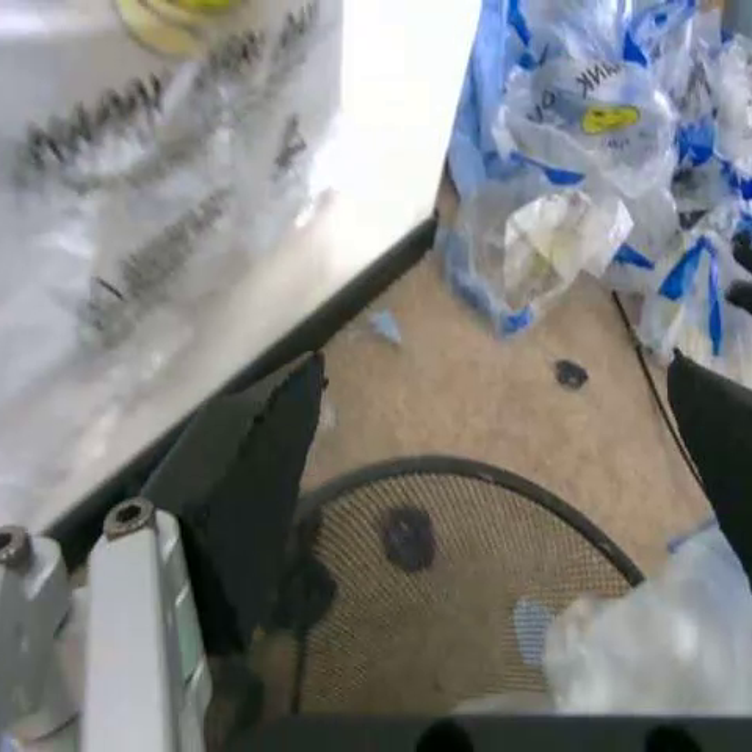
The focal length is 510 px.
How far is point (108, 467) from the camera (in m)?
0.410
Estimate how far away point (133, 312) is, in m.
0.267
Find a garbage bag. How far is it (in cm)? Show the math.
Position in the image: (525, 235)
Edges: (457, 292), (596, 190)
Apparent size = √((596 − 457)² + (292 − 190)²) = 172 px
True size ≈ 26.7 cm
Distance from the camera = focal length × true size ÷ apparent size = 510 × 26.7 ÷ 172 = 79.2 cm
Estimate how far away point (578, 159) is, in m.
0.833
